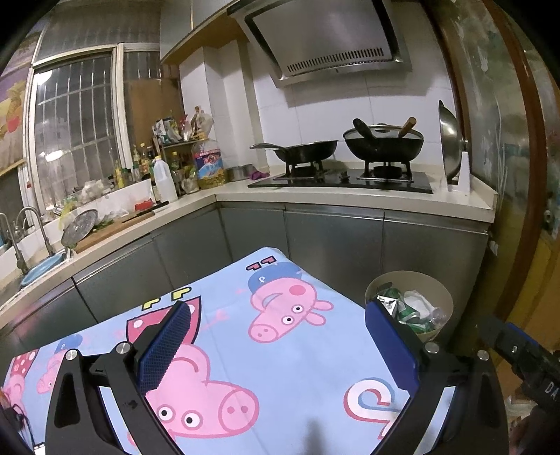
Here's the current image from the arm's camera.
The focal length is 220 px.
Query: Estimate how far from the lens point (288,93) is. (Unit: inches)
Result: 42.8
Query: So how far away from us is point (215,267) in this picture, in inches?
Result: 42.0
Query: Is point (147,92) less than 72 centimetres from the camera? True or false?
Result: false
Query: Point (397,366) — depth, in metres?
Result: 0.071
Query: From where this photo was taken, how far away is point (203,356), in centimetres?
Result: 31.7
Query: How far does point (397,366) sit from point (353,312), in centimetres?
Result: 31.3
